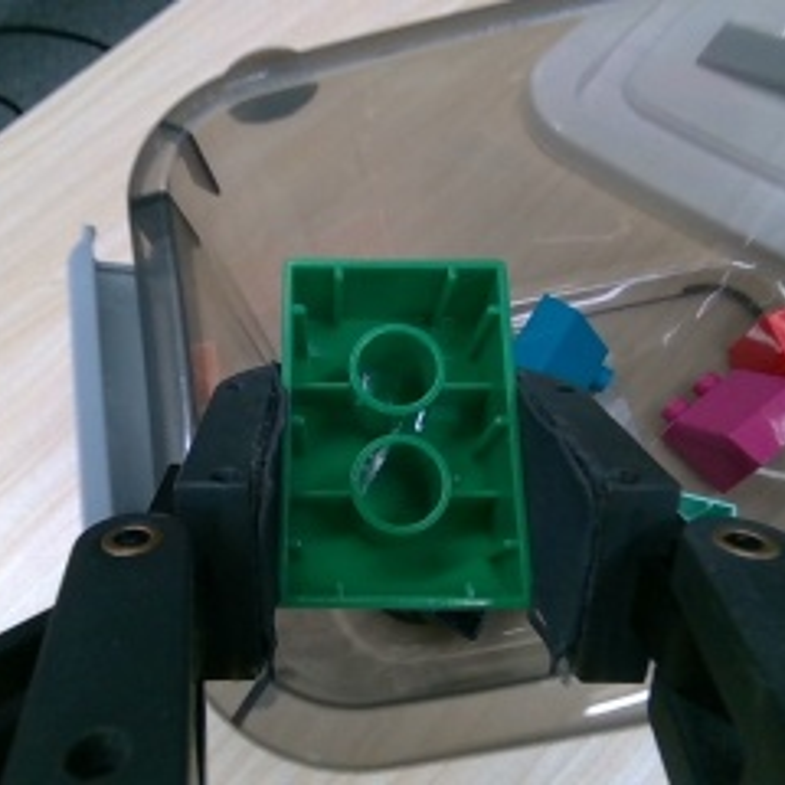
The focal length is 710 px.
Edge to edge, the magenta block @ 750,413 spans 4.0 centimetres.
The estimated depth of the magenta block @ 750,413 from the camera is 22.6 centimetres.
